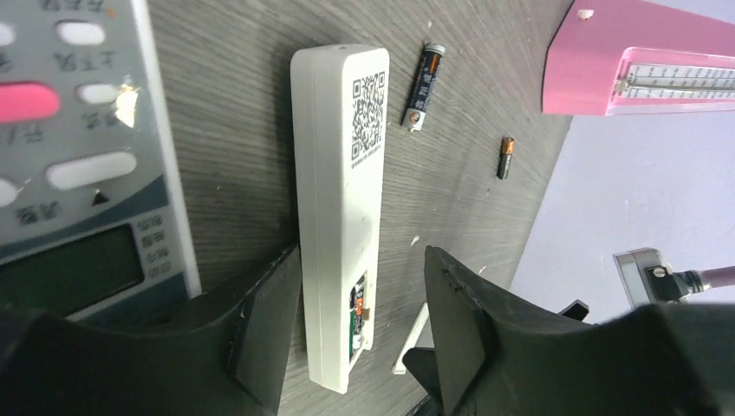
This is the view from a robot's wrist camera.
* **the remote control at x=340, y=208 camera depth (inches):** 5
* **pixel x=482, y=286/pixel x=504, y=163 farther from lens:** pixel x=504, y=163
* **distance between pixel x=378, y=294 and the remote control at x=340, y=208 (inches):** 5
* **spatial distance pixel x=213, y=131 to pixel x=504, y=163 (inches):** 12
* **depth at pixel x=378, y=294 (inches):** 9
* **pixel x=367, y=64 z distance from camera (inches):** 5
